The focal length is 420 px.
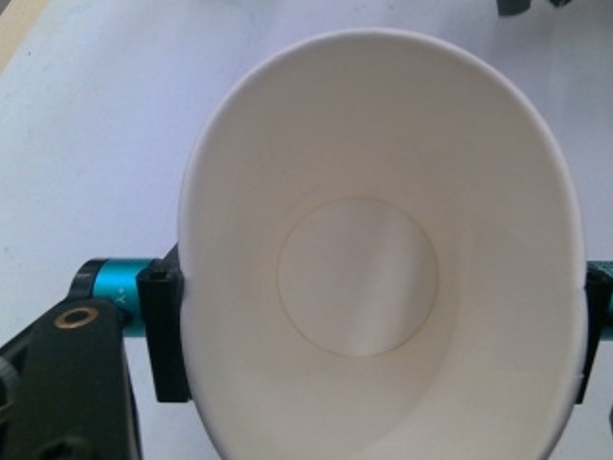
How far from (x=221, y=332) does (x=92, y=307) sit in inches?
0.99

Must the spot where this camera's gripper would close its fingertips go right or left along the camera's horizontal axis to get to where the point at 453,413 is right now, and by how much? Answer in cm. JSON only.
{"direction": "right", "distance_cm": 1.8}

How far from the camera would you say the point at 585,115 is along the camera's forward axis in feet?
0.84

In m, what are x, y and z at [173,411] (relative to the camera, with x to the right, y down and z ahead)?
(-0.069, 0.094, 0.216)

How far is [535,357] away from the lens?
77 millimetres

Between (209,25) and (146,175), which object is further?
(209,25)

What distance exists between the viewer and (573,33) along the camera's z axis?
286mm

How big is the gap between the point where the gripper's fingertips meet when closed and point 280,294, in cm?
2.4

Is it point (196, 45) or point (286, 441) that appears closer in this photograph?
point (286, 441)

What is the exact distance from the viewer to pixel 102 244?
0.871 feet

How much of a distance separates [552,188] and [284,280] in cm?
7.2

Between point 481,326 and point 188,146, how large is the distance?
24.6cm

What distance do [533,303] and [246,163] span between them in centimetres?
6.5

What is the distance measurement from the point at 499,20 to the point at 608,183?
0.492 ft

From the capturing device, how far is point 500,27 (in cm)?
30.0

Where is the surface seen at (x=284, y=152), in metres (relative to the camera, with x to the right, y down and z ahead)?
(-0.005, -0.018, 0.095)

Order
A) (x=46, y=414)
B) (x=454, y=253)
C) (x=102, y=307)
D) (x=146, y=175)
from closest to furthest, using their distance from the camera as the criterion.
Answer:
(x=46, y=414), (x=102, y=307), (x=454, y=253), (x=146, y=175)

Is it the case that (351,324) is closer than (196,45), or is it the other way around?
(351,324)

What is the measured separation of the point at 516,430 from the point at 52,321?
0.08m

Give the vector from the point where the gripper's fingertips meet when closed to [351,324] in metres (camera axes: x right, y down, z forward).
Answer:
(0.000, 0.020, 0.006)

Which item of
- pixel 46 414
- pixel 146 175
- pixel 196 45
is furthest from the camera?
pixel 196 45

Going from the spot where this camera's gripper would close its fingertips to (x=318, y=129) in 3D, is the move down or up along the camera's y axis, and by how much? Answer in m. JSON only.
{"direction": "up", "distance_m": 0.030}

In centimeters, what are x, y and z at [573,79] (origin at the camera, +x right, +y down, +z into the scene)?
(17.7, -10.0, 26.9)

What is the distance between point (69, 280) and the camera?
25.8cm

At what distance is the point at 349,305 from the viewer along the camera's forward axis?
0.397ft

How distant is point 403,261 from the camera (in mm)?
119

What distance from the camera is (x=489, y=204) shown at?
0.291 feet
